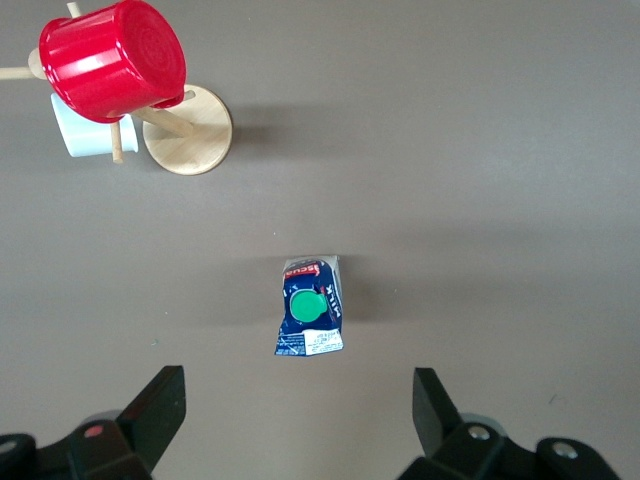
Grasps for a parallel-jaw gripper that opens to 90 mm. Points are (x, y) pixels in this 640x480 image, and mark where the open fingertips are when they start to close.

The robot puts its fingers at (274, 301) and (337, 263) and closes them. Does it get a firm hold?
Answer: No

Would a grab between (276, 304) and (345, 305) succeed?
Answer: Yes

